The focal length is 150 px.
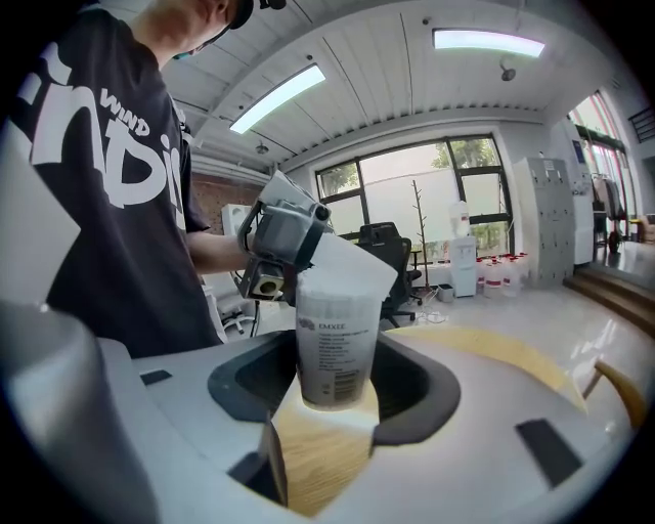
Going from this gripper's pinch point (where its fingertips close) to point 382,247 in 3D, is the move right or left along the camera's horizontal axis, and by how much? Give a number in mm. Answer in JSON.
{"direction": "right", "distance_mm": 411}

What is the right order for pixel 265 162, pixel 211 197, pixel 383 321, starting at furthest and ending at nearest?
pixel 265 162, pixel 211 197, pixel 383 321

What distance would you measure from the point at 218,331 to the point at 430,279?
310.7cm

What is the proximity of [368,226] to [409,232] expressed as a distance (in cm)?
174.6

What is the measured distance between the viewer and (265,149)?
1863 mm

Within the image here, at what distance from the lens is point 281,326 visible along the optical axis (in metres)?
1.925

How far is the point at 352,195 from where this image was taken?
9.585 ft

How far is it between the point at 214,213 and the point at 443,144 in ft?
13.703

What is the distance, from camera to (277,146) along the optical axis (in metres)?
2.416

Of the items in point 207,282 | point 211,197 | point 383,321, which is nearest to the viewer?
point 383,321

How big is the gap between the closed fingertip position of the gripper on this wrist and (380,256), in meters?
1.211

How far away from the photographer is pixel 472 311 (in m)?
1.403

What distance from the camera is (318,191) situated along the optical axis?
3.180m

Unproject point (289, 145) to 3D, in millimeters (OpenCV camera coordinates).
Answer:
(-810, -2083, 2475)

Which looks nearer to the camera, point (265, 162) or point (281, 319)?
point (281, 319)

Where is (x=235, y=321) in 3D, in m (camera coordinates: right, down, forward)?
(-1.367, 0.925, 1.886)

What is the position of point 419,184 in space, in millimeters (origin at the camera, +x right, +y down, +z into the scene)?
(1526, -1268, 2363)

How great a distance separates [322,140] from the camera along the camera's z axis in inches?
98.29

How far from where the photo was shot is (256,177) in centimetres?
267.9

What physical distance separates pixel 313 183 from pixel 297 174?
445 mm

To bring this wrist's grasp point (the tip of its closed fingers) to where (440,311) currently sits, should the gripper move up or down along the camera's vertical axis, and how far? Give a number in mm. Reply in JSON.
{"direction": "down", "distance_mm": 622}

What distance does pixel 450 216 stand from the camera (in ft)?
5.847

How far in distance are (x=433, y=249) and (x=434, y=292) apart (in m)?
0.818

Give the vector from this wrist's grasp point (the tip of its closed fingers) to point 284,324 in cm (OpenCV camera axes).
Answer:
(-66.0, 89.1, 187.2)

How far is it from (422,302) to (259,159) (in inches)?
152.40

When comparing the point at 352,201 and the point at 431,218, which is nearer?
the point at 431,218
